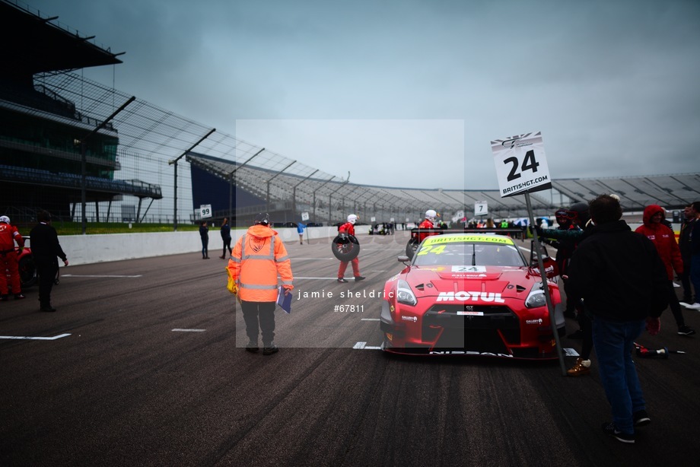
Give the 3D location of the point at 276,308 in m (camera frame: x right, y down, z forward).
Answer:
(-1.24, 1.27, 7.41)

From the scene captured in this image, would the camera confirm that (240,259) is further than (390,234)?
No

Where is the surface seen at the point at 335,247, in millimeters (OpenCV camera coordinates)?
(-335, 335, 10445)

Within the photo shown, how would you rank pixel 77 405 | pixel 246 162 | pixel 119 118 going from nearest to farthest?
1. pixel 77 405
2. pixel 119 118
3. pixel 246 162

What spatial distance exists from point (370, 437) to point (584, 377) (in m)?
2.21

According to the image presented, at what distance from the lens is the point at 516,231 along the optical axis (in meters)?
6.26

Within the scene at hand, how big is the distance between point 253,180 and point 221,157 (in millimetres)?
19070

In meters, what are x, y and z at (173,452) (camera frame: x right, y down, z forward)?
(-1.09, 1.35, 2.70)

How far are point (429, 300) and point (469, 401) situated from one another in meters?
1.12

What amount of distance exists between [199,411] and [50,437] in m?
0.94

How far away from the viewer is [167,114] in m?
15.3

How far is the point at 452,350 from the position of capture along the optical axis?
4.16m

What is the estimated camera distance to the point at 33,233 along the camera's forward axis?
24.4 ft

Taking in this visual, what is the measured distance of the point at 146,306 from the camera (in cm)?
756

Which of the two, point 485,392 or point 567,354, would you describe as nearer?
point 485,392

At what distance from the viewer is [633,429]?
9.10 ft

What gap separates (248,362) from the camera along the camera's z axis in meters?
4.47

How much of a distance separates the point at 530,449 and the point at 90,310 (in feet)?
23.1

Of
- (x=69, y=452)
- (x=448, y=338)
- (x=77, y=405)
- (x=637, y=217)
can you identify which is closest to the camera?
(x=69, y=452)

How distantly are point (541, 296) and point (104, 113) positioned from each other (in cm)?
1419

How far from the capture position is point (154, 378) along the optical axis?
404 cm

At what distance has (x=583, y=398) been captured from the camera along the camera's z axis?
3.42 metres

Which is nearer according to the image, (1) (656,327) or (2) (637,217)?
(1) (656,327)
